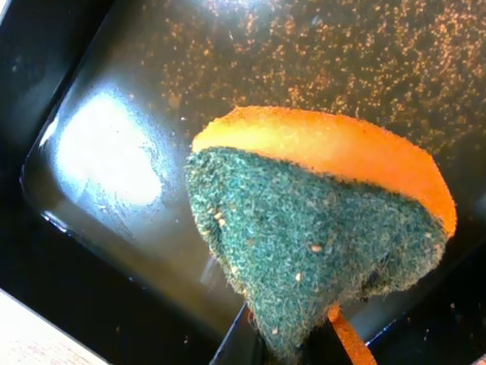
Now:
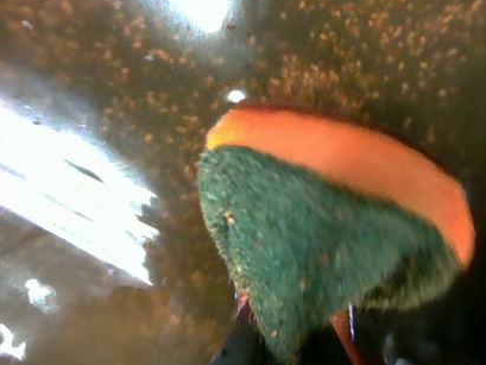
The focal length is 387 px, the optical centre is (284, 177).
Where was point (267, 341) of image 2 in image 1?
on the gripper
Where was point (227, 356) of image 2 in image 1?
on the gripper
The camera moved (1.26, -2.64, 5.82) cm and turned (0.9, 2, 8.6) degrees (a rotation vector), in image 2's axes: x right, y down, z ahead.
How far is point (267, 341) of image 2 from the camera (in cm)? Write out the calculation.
Match in image 1: it moves with the camera, so can't triangulate
Estimated depth ≈ 7.3 cm
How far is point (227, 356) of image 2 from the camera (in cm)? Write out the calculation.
Match in image 1: it moves with the camera, so can't triangulate
Estimated depth ≈ 6.4 cm
